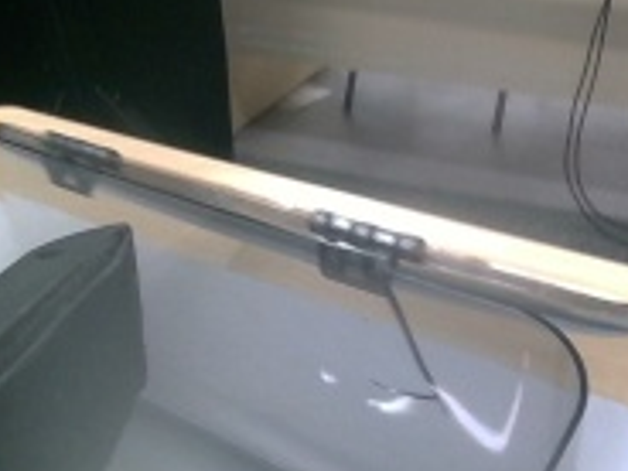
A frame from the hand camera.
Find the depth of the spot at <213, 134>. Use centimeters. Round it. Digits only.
143
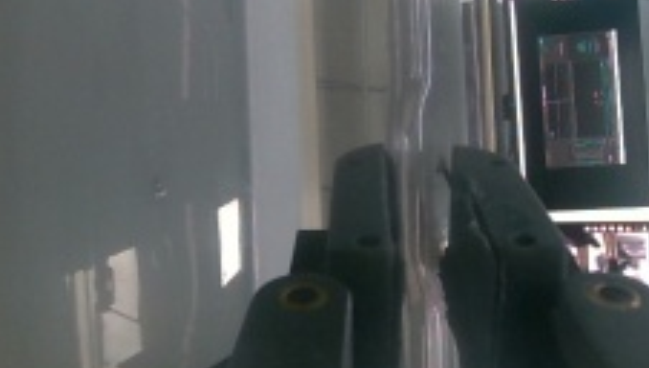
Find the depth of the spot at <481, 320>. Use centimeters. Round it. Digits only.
8
